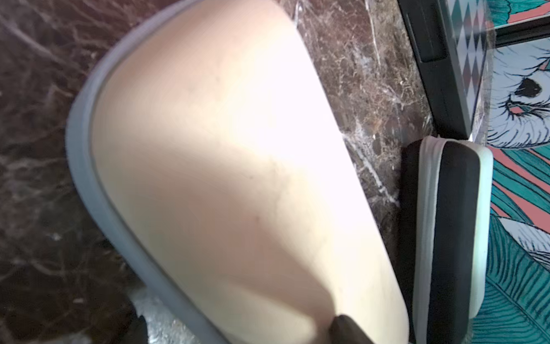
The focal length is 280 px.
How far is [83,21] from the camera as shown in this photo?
75 millimetres

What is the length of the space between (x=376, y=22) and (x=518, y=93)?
0.64 metres

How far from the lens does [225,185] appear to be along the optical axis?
73 mm

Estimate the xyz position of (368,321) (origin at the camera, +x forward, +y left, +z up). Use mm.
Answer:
(121, -37, -57)

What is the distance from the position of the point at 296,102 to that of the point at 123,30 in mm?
60

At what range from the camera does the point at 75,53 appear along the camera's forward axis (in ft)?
0.24

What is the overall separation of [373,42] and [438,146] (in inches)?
3.90

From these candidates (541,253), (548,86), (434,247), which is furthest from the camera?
(548,86)

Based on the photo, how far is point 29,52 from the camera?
0.213ft

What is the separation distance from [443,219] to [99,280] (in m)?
0.25

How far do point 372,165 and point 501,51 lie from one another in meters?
0.70

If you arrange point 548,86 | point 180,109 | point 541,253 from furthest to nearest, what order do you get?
point 548,86
point 541,253
point 180,109

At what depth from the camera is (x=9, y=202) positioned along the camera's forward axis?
63mm

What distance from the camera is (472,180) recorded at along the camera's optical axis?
27.0 centimetres

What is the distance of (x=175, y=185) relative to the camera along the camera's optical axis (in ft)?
0.22

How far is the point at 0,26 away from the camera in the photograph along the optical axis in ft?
0.20

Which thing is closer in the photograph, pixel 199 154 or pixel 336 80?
pixel 199 154

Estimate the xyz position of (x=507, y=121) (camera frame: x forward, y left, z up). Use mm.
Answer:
(690, -496, 104)

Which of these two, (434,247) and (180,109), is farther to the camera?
(434,247)

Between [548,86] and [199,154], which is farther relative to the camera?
[548,86]

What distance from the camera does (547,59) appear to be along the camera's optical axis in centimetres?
66.8

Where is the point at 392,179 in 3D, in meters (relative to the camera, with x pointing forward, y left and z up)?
(0.263, -0.100, -0.006)
